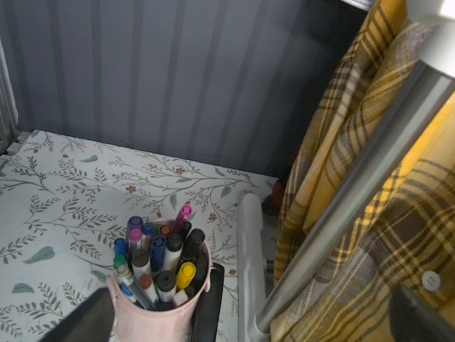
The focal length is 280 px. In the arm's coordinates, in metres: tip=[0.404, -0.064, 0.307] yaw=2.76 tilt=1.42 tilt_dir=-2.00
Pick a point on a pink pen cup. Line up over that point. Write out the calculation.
Pink pen cup: pixel (152, 319)
Where the gripper would land: below the picture
Error right in the picture ≈ -0.033 m
Error up in the picture ≈ 0.068 m
Picture right, in the arm's axes = (cos(yaw), sin(yaw)) = (cos(2.76), sin(2.76)) = (-0.928, 0.372)
Picture up, in the arm's axes = (-sin(yaw), cos(yaw)) = (-0.372, -0.928)
Move = error right × picture right + error up × picture up = -0.033 × (-0.928, 0.372) + 0.068 × (-0.372, -0.928) = (0.005, -0.075) m
Target = tip + move = (0.404, -0.064) + (0.005, -0.075) = (0.409, -0.139) m
Distance to move = √(0.005² + (-0.075)²) = 0.075 m
Lined up to begin with (within 0.02 m)? 0.075 ≥ 0.02, so no
